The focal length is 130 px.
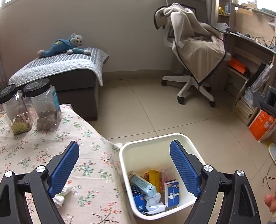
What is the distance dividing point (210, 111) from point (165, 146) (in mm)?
795

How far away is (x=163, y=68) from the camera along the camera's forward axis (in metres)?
1.381

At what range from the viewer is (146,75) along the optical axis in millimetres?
1351

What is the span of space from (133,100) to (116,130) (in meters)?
0.330

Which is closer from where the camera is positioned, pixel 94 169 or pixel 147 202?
pixel 94 169

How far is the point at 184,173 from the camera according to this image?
85 mm

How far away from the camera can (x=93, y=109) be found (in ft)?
2.352

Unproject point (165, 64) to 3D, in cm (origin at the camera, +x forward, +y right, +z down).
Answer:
(135.3, 32.1, -53.2)

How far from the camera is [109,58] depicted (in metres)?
1.132

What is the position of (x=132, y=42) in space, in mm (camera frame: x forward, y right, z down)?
(1101, -40, -666)

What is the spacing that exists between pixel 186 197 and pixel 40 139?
0.527 meters

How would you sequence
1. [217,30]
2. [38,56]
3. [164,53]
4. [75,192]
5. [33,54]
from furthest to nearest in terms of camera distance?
1. [164,53]
2. [33,54]
3. [217,30]
4. [38,56]
5. [75,192]

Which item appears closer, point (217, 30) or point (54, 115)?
point (54, 115)

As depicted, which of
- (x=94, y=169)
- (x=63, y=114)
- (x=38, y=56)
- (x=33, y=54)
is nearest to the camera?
(x=94, y=169)

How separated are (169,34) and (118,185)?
46.16 inches

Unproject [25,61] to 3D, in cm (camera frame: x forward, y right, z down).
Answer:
(81.8, -109.3, -49.4)

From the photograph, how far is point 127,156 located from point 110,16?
112.8 cm

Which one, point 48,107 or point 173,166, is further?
point 173,166

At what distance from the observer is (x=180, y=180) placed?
0.407m

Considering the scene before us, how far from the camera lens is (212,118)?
0.894 metres

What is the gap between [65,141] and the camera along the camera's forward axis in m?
0.333

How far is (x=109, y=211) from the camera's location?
201mm

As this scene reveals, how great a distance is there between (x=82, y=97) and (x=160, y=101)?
613 millimetres
